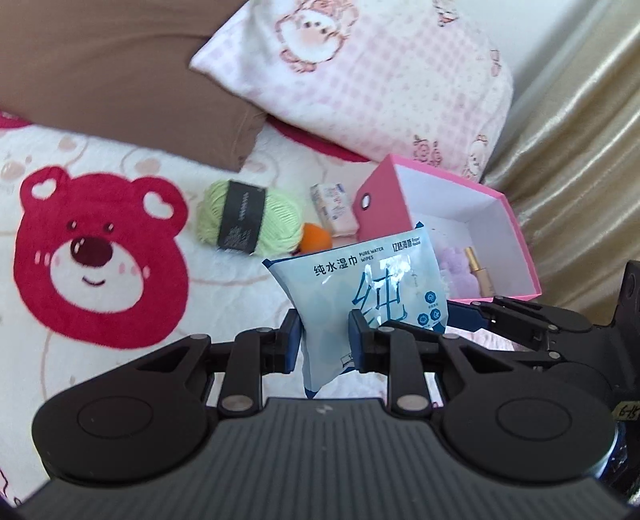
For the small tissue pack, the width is 2.0 in.
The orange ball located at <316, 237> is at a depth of 14.2 in.
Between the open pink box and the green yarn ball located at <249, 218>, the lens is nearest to the green yarn ball.
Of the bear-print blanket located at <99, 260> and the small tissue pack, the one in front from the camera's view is the bear-print blanket.
